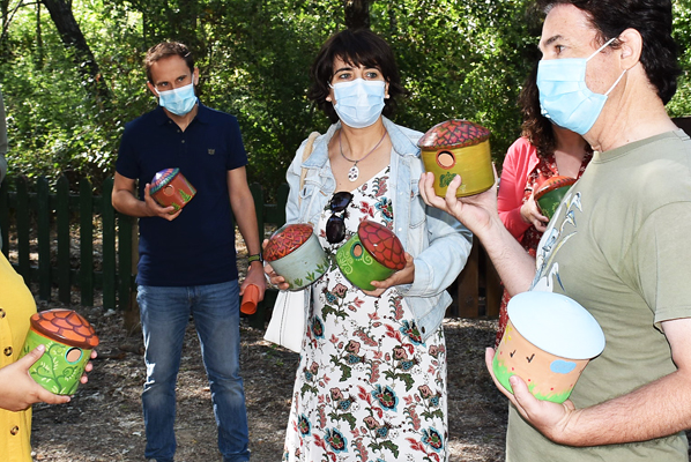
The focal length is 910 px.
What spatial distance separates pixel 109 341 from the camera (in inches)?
267

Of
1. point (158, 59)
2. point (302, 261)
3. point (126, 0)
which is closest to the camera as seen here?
point (302, 261)

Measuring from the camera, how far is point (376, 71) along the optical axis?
3.18 m

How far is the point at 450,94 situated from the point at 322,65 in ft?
20.1

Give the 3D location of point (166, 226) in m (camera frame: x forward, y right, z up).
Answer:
(4.21, -0.82, 0.02)

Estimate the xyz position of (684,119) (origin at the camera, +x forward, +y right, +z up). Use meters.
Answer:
(11.93, 4.48, 1.48)

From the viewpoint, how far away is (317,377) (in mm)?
3112

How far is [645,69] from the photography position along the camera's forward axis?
1.78m

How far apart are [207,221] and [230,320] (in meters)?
0.47

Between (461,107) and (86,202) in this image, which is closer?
(86,202)

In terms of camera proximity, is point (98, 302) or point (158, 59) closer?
point (158, 59)

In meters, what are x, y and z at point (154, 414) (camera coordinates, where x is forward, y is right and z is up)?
(4.40, -0.91, -0.86)

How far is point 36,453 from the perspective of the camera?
5.00 meters

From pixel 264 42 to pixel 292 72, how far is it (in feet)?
1.29

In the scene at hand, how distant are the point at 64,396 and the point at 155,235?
226 cm

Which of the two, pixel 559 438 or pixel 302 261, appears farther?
pixel 302 261

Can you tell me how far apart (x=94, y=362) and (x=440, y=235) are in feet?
12.8

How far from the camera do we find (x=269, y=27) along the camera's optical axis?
845 cm

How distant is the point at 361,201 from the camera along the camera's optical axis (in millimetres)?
3117

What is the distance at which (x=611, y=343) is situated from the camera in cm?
173

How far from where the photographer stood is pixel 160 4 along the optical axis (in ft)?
26.7

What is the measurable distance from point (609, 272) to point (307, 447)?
1680mm

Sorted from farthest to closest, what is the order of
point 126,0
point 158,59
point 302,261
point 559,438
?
1. point 126,0
2. point 158,59
3. point 302,261
4. point 559,438
